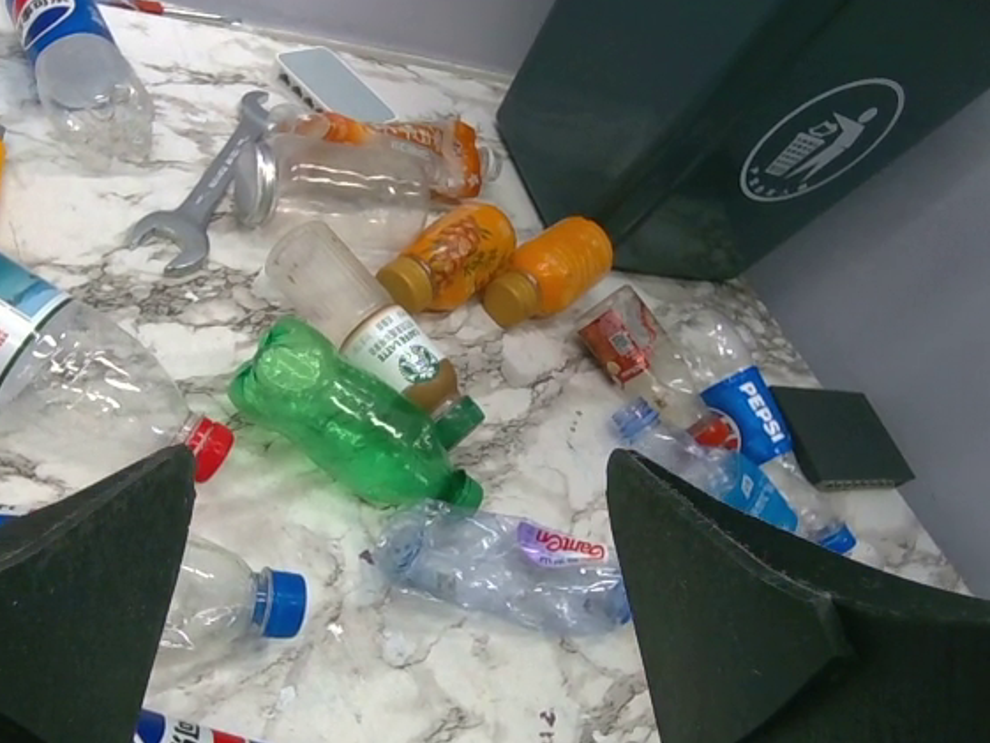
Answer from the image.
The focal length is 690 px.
> Suppose the camera faces due south. Is the blue-capped bottle at (94, 96) on the west or east side of the blue cap at (290, 588)?
East.
> Taking x to grow rightward, would the offset dx = x_centre - x_object for the blue-capped bottle at (94, 96) be positive or negative?
Positive.
> Sideways bump of the blue cap at (290, 588) with the gripper: trailing edge is left or right, camera view?
Right.
